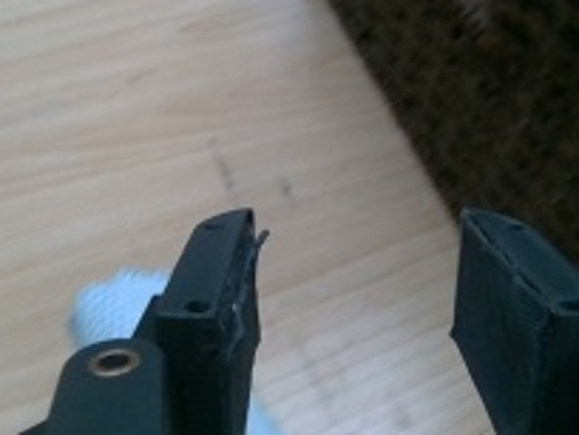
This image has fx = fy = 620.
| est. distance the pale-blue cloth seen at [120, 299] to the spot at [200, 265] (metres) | 0.139 |
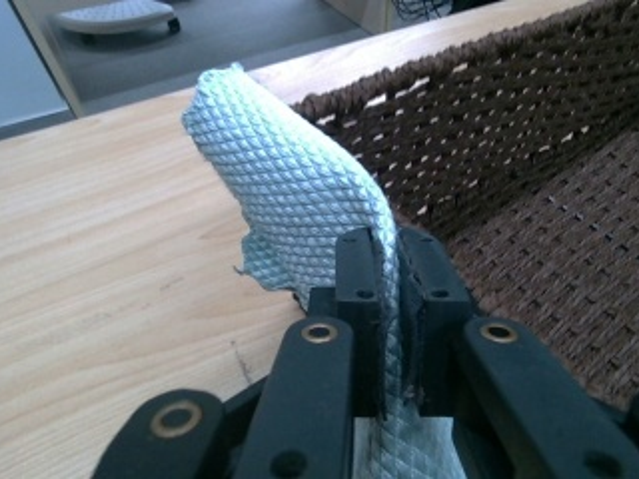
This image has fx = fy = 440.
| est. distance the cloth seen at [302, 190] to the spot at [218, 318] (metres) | 0.156 |
